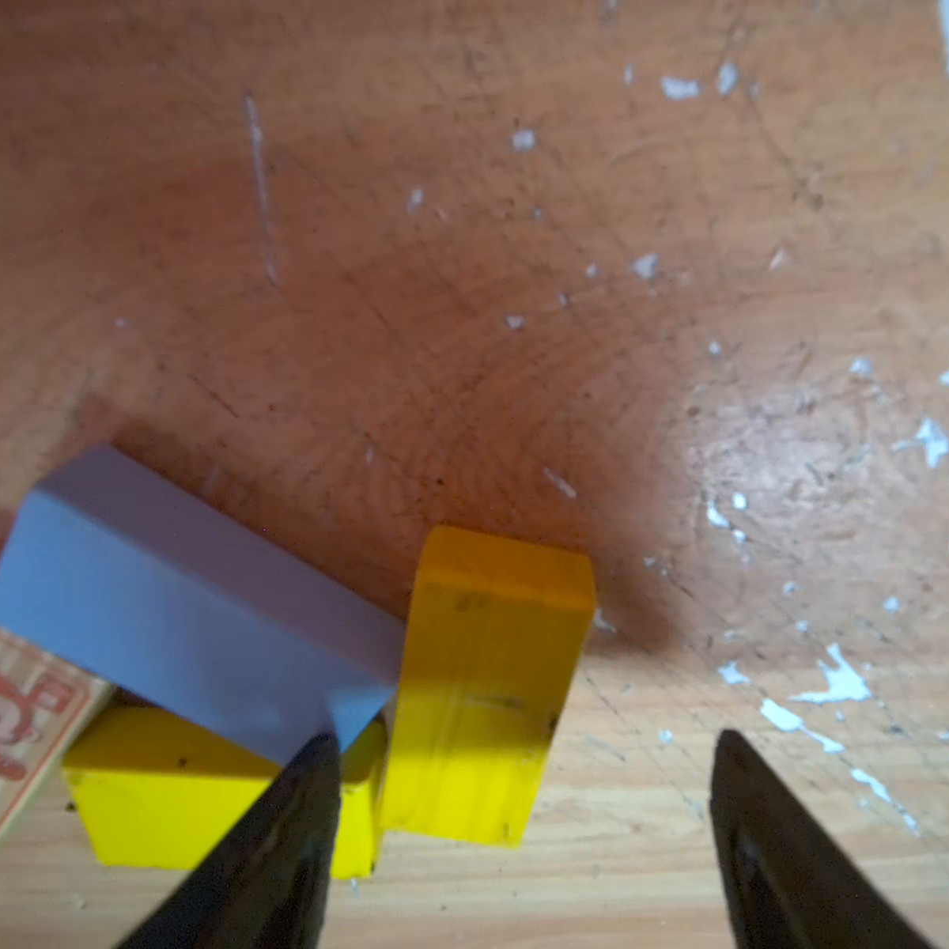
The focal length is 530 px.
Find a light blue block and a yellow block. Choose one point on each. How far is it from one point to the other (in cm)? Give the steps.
Light blue block: pixel (138, 584), depth ~ 8.0 cm
Yellow block: pixel (502, 601), depth ~ 8.3 cm
Offset in the image plane ~ 5.5 cm
Depth offset = 8.3 - 8.0 = 0.3 cm
Total distance = sqrt(offset in the image plane**2 + depth offset**2) = sqrt(5.5**2 + 0.3**2) = 5.5 cm
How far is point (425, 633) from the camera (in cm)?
8.5
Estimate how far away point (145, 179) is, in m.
0.071
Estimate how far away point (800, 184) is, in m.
0.072
